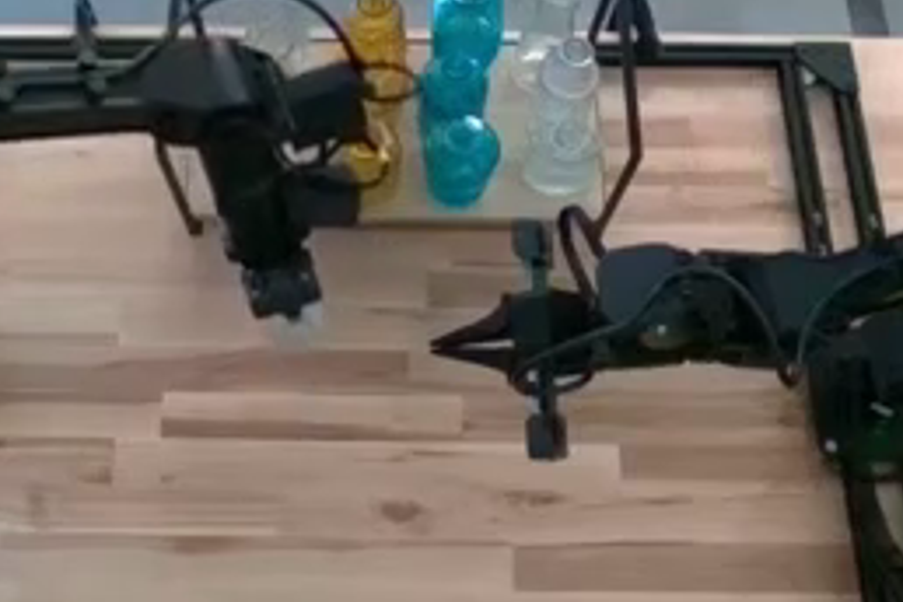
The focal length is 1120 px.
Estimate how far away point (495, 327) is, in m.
0.85
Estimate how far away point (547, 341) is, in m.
0.77
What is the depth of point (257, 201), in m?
0.87
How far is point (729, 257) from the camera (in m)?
0.80
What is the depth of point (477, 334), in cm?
86.3
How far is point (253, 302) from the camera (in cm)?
84.2
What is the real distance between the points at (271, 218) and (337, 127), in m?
0.09
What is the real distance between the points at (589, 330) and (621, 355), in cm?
2.9
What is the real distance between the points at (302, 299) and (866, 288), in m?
0.40
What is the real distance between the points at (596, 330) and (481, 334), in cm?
9.2
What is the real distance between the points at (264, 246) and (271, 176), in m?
0.06
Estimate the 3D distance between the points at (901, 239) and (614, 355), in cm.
20.7
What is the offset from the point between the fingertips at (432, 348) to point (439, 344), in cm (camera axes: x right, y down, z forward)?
0.5, -0.4, -0.8
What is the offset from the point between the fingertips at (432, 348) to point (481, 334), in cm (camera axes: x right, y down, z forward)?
3.6, -1.4, -2.6
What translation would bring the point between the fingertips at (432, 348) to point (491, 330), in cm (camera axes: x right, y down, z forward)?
4.3, -1.7, -3.2
